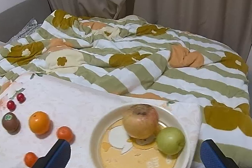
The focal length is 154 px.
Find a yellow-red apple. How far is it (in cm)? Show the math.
Pixel: (140, 123)
Edges: (122, 121), (158, 121)
Apparent size = 158 − 122 = 36 px
True size ≈ 6.9 cm
Depth = focal length × true size / apparent size = 154 × 6.9 / 36 = 29.5 cm
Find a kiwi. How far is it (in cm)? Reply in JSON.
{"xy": [10, 122], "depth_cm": 31.0}
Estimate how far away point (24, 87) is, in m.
0.45
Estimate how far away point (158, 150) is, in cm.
29.9
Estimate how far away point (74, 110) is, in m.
0.38
